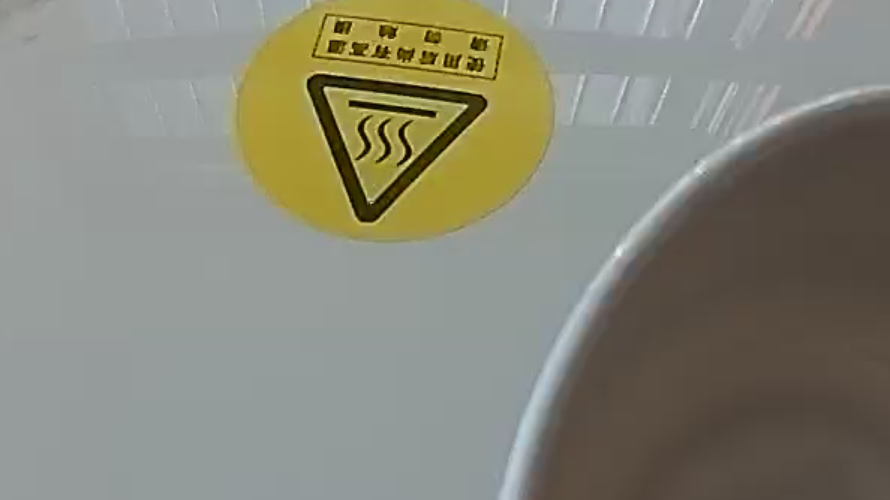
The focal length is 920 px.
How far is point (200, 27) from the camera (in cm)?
27.3
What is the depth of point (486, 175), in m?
0.27
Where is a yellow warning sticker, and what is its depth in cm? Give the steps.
Location: (394, 113)
Opposite edges: (235, 113), (552, 113)
Span in pixels = 552 - 235 = 317 px
Real span ≈ 9.8 cm
Distance from the camera = focal length · real span / span in pixels = 920 · 9.8 / 317 = 28.4 cm
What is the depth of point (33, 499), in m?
0.22
